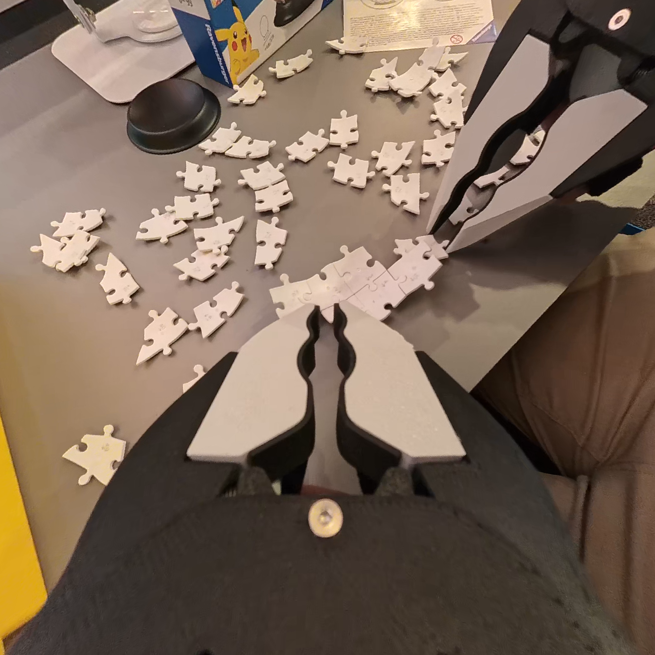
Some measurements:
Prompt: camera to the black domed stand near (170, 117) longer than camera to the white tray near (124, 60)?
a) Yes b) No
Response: b

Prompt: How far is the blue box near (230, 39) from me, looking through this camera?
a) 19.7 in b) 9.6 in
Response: b

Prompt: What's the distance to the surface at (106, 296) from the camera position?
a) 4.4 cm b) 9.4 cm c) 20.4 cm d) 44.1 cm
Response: c

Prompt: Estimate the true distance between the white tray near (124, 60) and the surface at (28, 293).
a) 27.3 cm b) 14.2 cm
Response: a

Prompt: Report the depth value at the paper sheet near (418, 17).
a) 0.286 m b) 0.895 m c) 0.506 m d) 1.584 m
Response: a

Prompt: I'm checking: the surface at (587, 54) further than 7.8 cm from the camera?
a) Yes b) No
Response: a

